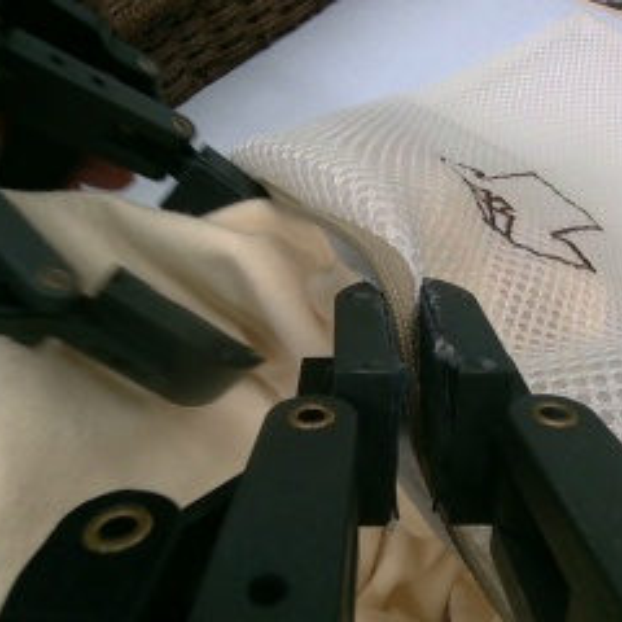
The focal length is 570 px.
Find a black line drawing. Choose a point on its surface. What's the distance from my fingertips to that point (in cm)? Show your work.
Where the fingertips would meet: pixel (411, 343), depth ~ 11.2 cm
Black line drawing: pixel (524, 211), depth ~ 25.6 cm
Ahead = object depth - fingertip depth = 25.6 - 11.2 = 14.4 cm
Right of the fingertips ~ 6.3 cm
Down from the fingertips ~ -5.2 cm
Distance = sqrt(ahead**2 + right**2 + down**2) = sqrt(14.4**2 + 6.3**2 + (-5.2)**2) = 16.6 cm
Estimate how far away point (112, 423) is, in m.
0.151
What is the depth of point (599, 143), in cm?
29.4
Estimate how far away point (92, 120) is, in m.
0.141
